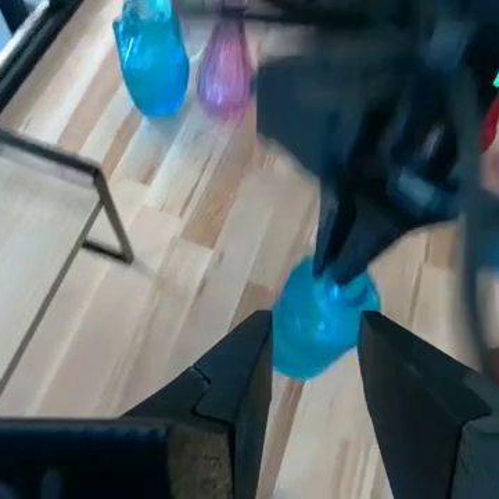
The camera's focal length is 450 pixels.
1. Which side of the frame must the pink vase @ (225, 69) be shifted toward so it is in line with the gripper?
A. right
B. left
A
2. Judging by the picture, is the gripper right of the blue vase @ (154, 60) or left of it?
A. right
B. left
A
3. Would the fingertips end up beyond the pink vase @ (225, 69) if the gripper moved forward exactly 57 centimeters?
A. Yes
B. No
A
